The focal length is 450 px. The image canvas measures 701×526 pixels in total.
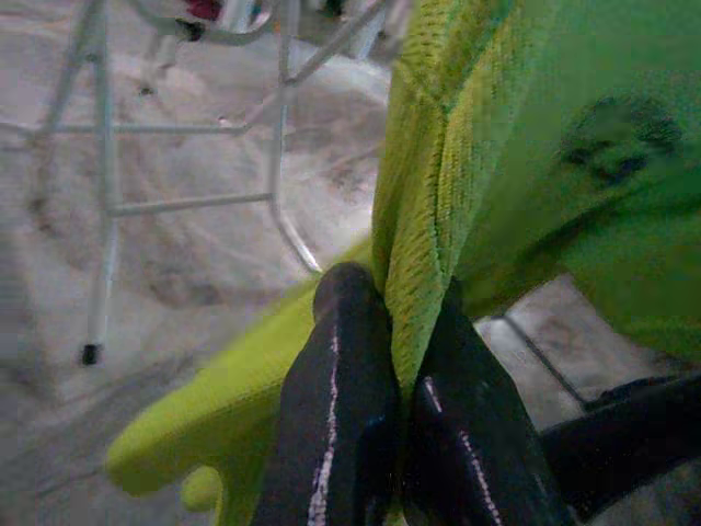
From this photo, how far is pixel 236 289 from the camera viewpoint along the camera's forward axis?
0.951 m

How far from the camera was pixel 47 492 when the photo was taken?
0.605 metres

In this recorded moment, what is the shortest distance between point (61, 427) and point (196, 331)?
0.262 m

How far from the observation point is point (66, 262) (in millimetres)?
820

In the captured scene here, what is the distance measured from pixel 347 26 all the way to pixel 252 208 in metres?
0.516

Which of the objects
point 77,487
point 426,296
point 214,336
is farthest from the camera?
point 214,336

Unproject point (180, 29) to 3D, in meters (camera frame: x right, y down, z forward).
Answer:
(-0.283, -0.379, 0.714)

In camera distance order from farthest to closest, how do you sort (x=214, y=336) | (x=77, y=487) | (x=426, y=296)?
(x=214, y=336) → (x=77, y=487) → (x=426, y=296)

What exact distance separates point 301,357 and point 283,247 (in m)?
1.049

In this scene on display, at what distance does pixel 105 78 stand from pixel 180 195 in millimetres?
402

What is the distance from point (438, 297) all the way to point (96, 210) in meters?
1.013

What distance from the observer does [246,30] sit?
79.6 centimetres

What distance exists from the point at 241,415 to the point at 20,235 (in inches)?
36.64

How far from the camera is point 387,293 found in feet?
0.216

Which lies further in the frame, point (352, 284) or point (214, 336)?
point (214, 336)

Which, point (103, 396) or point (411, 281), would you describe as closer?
point (411, 281)

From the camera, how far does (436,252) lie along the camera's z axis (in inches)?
2.33

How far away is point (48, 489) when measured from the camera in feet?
1.991

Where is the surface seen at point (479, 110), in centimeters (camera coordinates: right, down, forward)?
(1.6, -2.0, 5.8)

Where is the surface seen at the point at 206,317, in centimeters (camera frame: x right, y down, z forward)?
(-29.4, 10.9, 87.8)

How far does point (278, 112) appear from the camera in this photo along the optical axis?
90.3 centimetres

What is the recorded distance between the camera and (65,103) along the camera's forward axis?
747 mm
